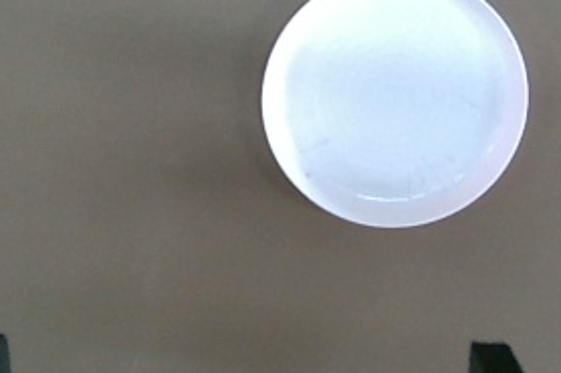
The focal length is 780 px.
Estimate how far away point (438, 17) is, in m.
0.545
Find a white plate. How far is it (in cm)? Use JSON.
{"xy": [394, 91], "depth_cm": 55.7}
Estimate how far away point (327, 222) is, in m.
0.583
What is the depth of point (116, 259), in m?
0.592
